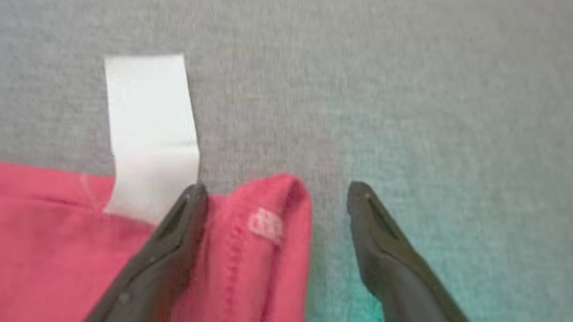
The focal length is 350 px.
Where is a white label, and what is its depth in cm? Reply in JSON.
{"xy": [151, 123], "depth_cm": 11.1}
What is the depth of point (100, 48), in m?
0.12
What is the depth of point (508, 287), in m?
0.10
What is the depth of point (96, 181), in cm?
9.9
